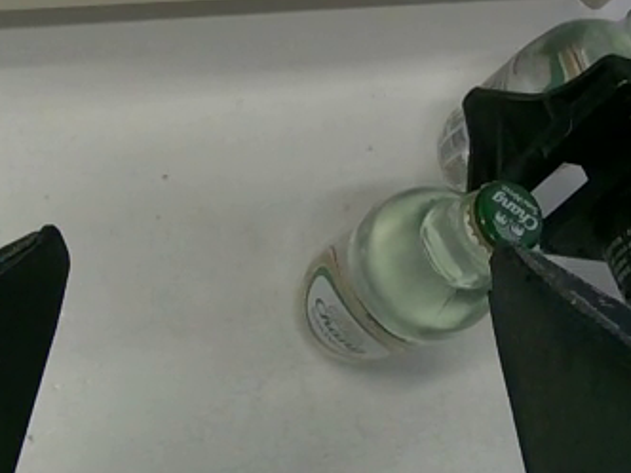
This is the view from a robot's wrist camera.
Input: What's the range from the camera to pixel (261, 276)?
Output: 0.400 metres
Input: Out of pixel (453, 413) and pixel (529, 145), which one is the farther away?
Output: pixel (453, 413)
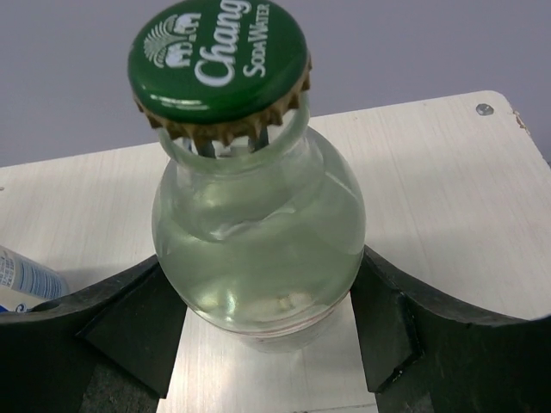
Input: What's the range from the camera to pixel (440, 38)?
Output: 0.393 metres
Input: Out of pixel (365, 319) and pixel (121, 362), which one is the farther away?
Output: pixel (365, 319)
